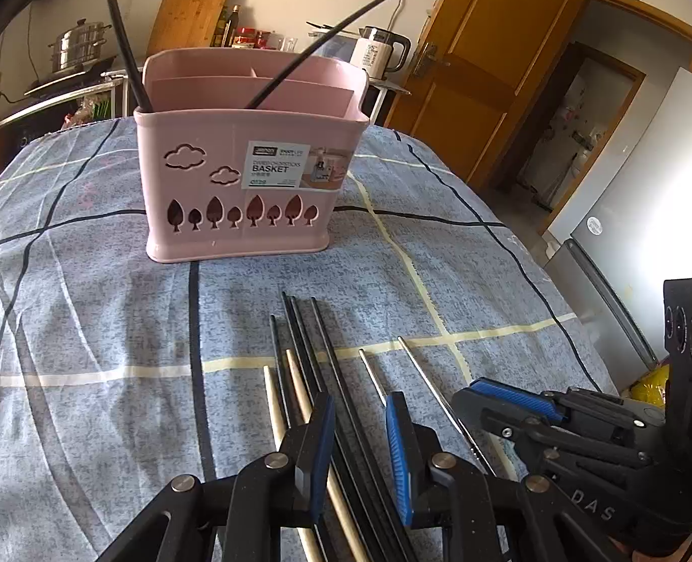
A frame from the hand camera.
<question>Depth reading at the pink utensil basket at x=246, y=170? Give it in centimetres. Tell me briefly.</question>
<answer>About 17.9 cm from the camera.</answer>
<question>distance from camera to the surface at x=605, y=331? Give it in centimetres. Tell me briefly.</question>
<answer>65.1 cm, roughly.</answer>
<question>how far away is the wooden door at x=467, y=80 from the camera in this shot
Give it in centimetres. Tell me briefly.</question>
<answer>Maybe 120.1 cm.</answer>
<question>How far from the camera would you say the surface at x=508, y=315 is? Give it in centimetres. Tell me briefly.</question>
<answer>Estimated at 25.6 cm.</answer>
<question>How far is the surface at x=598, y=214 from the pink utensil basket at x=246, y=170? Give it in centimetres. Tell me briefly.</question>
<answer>About 95.4 cm, straight-line.</answer>
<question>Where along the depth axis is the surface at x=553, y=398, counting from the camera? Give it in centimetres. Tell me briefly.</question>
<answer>The camera is 13.8 cm from the surface at x=553, y=398.</answer>
